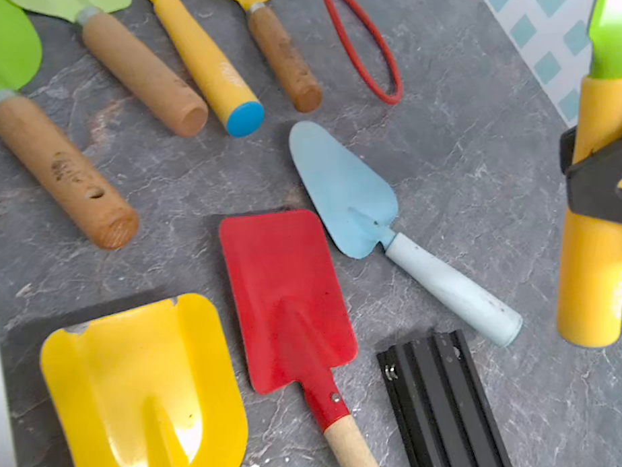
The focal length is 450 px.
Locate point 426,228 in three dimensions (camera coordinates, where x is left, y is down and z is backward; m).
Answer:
(-0.092, -0.003, -0.347)

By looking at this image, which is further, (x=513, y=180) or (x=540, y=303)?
(x=513, y=180)

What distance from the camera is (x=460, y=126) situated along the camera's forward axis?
17.18 inches

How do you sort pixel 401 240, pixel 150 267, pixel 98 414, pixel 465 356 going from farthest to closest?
pixel 401 240, pixel 465 356, pixel 150 267, pixel 98 414

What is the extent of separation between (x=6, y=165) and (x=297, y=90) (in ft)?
0.547

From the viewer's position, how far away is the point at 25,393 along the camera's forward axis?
19.1 centimetres

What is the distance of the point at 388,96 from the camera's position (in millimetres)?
378

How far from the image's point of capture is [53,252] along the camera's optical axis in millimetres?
223

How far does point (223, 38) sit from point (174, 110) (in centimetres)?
11.5

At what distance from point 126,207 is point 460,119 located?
1.105 ft

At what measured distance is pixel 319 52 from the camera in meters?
0.387

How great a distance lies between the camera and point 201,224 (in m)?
0.264

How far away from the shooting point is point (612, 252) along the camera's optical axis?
0.161 metres

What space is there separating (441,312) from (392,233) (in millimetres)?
65

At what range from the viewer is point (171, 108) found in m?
0.252

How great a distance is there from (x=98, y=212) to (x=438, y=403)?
0.200m

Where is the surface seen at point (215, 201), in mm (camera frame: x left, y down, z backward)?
(54, -16, -275)

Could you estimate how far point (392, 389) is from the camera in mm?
260

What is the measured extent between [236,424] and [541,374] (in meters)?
0.248

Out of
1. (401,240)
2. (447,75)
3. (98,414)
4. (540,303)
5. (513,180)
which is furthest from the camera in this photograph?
(447,75)

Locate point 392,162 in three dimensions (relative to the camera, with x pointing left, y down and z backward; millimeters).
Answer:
(-68, -52, -365)

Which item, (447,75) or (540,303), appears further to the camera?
(447,75)

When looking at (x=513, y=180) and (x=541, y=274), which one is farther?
(x=513, y=180)
